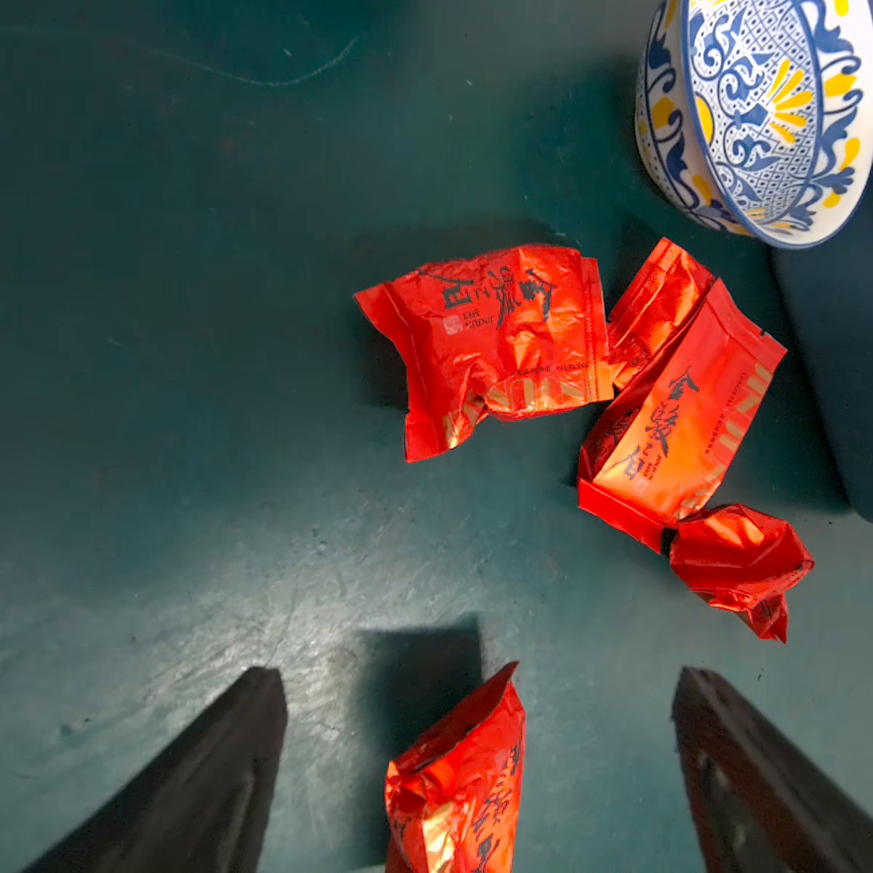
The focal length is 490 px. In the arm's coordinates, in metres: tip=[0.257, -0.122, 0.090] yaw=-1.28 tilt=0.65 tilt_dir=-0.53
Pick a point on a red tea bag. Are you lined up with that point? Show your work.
Red tea bag: pixel (457, 779)
Spot straight below the gripper: (367, 573)
Error right in the picture ≈ 0.017 m
Error up in the picture ≈ -0.054 m
Picture right, in the arm's axes = (cos(yaw), sin(yaw)) = (cos(-1.28), sin(-1.28)) = (0.287, -0.958)
Picture up, in the arm's axes = (-sin(yaw), cos(yaw)) = (0.958, 0.287)
Move = error right · picture right + error up · picture up = 0.017 · (0.287, -0.958) + (-0.054) · (0.958, 0.287) = (-0.047, -0.032) m
New position = tip + move = (0.257, -0.122) + (-0.047, -0.032) = (0.210, -0.154) m
Distance to move = √((-0.047)² + (-0.032)²) = 0.057 m
Lined up (within 0.02 m)? 0.057 ≥ 0.02, so no
